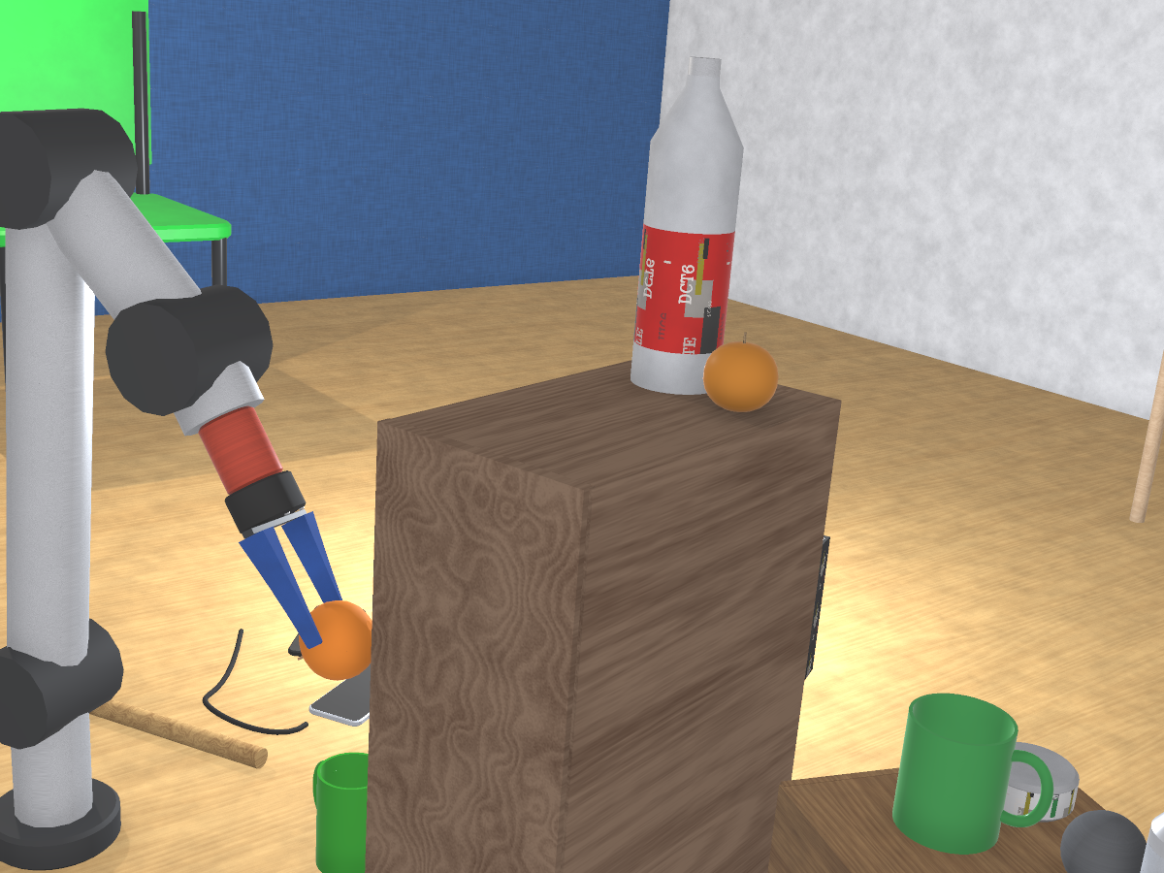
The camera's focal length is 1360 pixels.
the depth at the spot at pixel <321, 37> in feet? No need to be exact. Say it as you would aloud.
Thirteen feet.
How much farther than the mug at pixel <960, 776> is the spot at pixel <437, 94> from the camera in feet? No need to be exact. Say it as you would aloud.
Ten feet.
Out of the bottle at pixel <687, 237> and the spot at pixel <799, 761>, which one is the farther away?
The spot at pixel <799, 761>.
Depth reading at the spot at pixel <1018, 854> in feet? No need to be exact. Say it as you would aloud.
Four feet.
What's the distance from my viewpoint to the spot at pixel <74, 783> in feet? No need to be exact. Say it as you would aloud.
Five feet.
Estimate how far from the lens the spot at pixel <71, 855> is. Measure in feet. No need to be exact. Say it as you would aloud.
Five feet.
